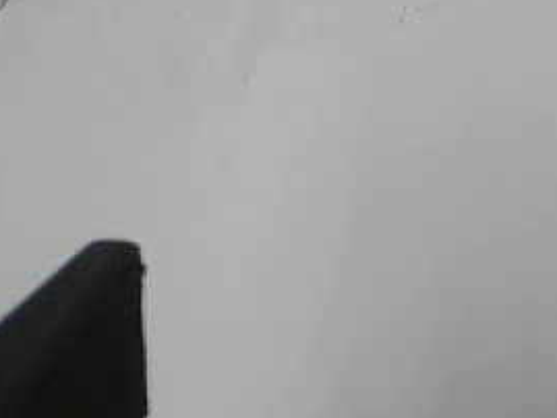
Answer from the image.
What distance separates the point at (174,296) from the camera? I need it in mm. 394
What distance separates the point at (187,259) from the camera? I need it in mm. 400
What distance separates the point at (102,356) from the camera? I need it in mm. 107
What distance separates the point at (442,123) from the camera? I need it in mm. 424
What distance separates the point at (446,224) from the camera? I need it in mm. 401
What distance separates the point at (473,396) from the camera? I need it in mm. 367
